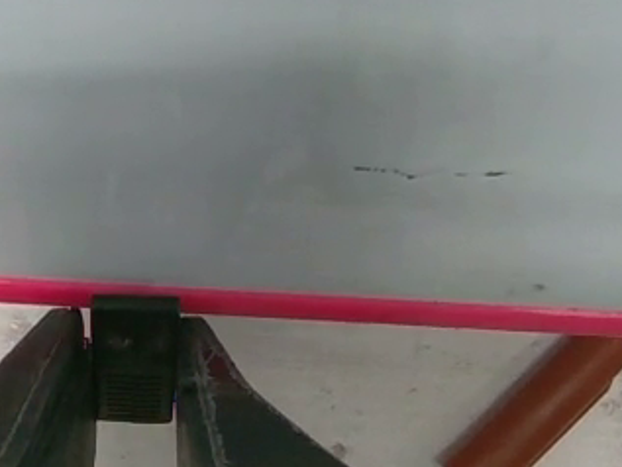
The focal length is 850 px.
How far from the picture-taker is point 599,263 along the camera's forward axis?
179 mm

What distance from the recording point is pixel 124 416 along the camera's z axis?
141 mm

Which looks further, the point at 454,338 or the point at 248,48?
the point at 454,338

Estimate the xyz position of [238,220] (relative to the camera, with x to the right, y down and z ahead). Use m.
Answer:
(-0.014, -0.002, 0.163)

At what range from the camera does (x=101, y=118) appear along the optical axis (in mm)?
153

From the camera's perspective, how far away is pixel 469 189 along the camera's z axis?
0.564 feet

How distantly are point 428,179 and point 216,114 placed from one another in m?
0.043

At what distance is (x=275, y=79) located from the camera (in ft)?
0.520

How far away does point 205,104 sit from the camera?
6.17 inches

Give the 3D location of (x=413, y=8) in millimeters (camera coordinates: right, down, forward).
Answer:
(18, -42, 162)

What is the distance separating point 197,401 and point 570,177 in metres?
0.104

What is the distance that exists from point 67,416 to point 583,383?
0.112 metres

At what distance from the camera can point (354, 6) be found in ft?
0.525

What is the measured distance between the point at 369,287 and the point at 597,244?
4.5 centimetres

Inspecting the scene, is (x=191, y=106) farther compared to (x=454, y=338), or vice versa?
(x=454, y=338)

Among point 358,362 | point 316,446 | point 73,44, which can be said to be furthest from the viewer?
point 358,362

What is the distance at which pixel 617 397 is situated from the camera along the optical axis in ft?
0.608

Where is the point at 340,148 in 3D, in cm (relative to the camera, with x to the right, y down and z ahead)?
(0.5, -1.6, 16.5)

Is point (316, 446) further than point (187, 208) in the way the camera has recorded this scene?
No

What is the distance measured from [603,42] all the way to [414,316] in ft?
0.204

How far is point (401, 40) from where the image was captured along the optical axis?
0.535ft

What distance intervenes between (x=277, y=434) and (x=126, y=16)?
92 mm

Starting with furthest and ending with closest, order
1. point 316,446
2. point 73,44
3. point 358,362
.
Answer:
1. point 358,362
2. point 73,44
3. point 316,446
